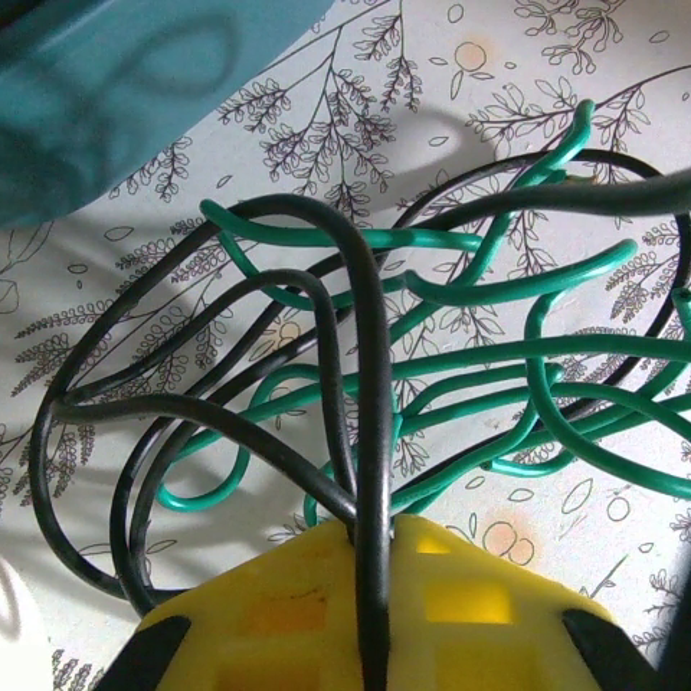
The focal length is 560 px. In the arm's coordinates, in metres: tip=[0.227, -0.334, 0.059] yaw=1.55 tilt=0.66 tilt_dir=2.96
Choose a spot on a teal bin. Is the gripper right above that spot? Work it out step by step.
Teal bin: at (35, 104)
Where the gripper would land: (353, 523)
Offset right in the picture ≈ -0.054 m
Offset up in the picture ≈ 0.071 m
Picture right, in the arm's axes = (cos(yaw), sin(yaw)) = (cos(1.55), sin(1.55)) = (0.021, 1.000)
Picture up, in the arm's axes = (-sin(yaw), cos(yaw)) = (-1.000, 0.021)
Move = offset right × picture right + offset up × picture up = -0.054 × (0.021, 1.000) + 0.071 × (-1.000, 0.021) = (-0.072, -0.053) m
Goal = tip + move = (0.227, -0.334) + (-0.072, -0.053) = (0.155, -0.387) m
Length of the move = √((-0.072)² + (-0.053)²) = 0.089 m
Lined up (within 0.02 m)? 0.089 ≥ 0.02, so no
